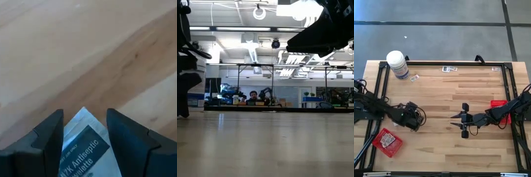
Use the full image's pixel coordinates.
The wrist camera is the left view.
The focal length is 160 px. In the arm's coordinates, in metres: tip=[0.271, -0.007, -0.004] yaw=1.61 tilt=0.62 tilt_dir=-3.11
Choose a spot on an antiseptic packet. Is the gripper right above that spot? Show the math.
Antiseptic packet: at (81, 144)
Spot straight below the gripper: (87, 117)
Gap right in the picture ≈ -0.005 m
Gap up in the picture ≈ -0.018 m
Picture right, in the arm's axes = (cos(yaw), sin(yaw)) = (cos(1.61), sin(1.61)) = (-0.039, 0.999)
Picture up, in the arm's axes = (-sin(yaw), cos(yaw)) = (-0.999, -0.039)
Move = gap right * picture right + gap up * picture up = -0.005 * (-0.039, 0.999) + (-0.018) * (-0.999, -0.039) = (0.018, -0.004) m
New position = tip + move = (0.271, -0.007) + (0.018, -0.004) = (0.289, -0.011) m
Length of the move = sqrt(0.018^2 + (-0.004)^2) = 0.018 m
Lined up (within 0.02 m)? 0.018 < 0.02, so yes
